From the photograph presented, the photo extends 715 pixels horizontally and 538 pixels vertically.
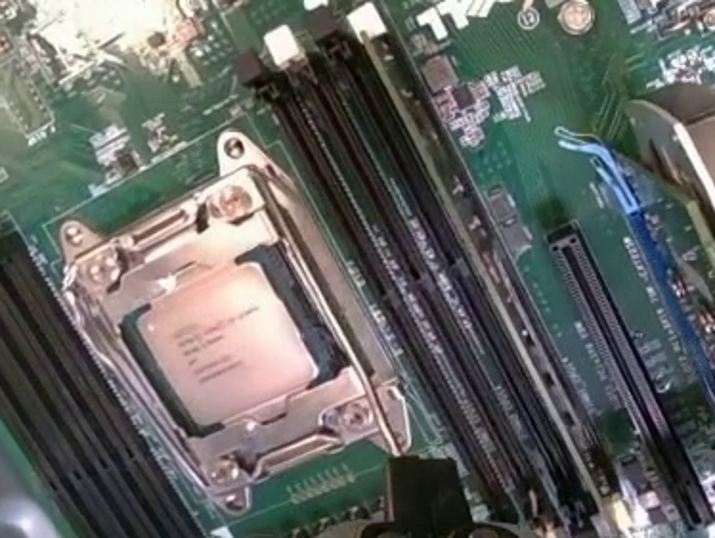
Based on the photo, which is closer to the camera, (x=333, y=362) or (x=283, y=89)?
(x=283, y=89)

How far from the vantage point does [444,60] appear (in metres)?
0.188

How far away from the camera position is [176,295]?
0.211 metres

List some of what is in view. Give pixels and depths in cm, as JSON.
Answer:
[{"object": "cpu", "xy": [226, 341], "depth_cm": 21.2}, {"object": "green motherboard", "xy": [519, 89], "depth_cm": 18.8}, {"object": "metal-framed socket", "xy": [108, 274], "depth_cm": 21.5}]

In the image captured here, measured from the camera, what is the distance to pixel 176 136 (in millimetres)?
206

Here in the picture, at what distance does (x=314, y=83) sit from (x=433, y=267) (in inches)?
2.25

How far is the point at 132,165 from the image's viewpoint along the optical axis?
8.25 inches

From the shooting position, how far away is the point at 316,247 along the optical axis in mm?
205

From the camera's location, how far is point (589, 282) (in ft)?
0.621

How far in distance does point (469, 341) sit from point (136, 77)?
11.6 centimetres

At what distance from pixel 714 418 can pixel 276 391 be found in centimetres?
12.1

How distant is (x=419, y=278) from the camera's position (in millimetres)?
202

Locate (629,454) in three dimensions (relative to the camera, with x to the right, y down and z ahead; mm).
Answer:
(76, 52, 211)

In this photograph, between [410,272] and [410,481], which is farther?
[410,272]

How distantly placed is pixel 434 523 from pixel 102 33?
0.509 ft

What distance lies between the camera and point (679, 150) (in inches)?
4.95

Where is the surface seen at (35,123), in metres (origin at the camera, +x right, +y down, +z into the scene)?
(-0.091, -0.041, 0.212)

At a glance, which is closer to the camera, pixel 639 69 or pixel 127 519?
pixel 639 69
